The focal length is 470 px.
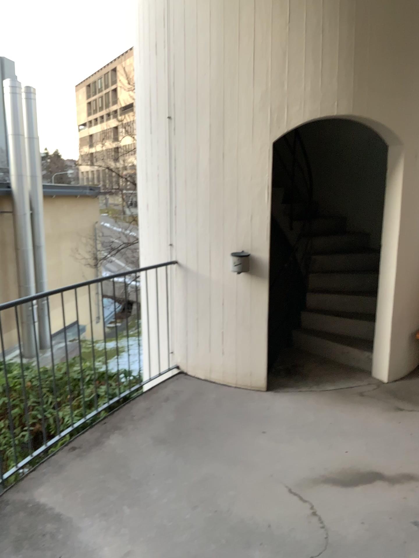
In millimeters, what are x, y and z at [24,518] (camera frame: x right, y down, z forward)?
(-921, 1229, 2332)

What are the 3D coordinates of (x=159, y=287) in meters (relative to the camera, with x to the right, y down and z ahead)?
(-0.46, 0.14, 4.36)

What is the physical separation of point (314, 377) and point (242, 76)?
2.58 meters

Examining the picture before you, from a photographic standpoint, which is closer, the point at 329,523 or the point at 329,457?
the point at 329,523

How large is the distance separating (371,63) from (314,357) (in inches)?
105

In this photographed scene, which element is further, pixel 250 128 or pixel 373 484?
pixel 250 128

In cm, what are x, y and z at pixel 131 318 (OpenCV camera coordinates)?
(-60, 35, 359)

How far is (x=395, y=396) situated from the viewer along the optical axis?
12.4 ft

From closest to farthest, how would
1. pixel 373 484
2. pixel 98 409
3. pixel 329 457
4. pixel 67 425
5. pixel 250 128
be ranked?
pixel 373 484 → pixel 329 457 → pixel 67 425 → pixel 98 409 → pixel 250 128

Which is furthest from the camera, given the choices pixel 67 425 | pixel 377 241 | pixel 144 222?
pixel 144 222

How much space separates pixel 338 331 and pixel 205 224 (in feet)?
6.33

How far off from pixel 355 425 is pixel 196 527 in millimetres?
1523

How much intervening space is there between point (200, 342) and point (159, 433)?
105 cm

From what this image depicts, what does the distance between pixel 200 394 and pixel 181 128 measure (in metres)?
2.18

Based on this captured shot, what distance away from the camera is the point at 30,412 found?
2.89 m

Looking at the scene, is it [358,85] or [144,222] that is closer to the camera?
[358,85]

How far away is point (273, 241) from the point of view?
4781 mm

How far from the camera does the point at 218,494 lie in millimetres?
2516

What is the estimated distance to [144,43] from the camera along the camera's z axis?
13.5ft

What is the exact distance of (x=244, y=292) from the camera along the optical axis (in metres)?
3.78

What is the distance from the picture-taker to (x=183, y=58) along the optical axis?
375cm

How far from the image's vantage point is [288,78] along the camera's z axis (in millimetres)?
3434

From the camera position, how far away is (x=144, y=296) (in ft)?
14.4
